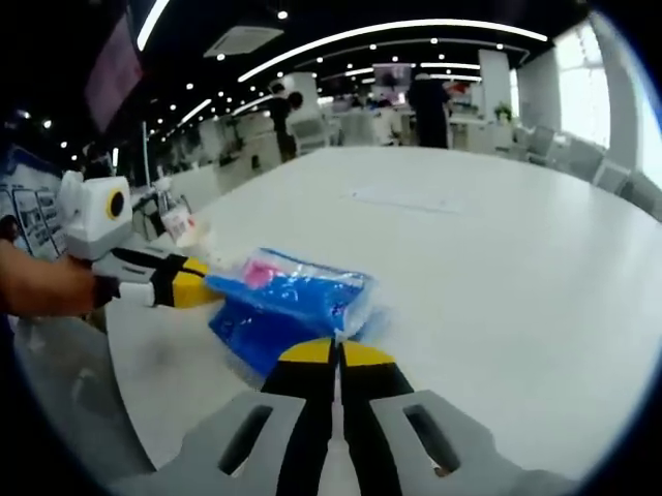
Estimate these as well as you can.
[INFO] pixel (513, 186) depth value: 438 mm
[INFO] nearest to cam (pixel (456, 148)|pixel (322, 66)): pixel (456, 148)
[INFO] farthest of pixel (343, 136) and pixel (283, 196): pixel (343, 136)
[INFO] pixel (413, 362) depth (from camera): 171 mm
